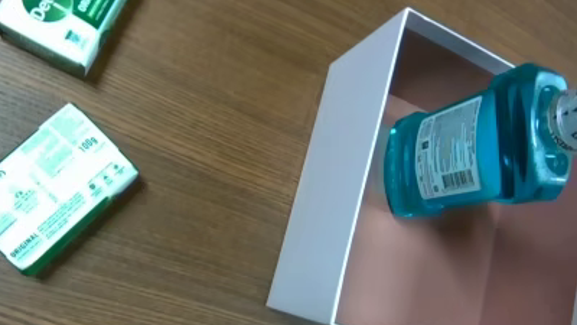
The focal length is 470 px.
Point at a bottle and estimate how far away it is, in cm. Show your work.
Pixel: (479, 152)
Endpoints: (512, 70), (529, 201)
Apparent size = sqrt((529 - 512)^2 + (201 - 70)^2) = 132 px
Real size: about 7.4 cm
Depth = focal length * real size / apparent size = 470 * 7.4 / 132 = 26.3 cm
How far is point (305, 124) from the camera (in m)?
0.347
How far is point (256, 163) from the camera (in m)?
0.331
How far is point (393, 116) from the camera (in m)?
0.373
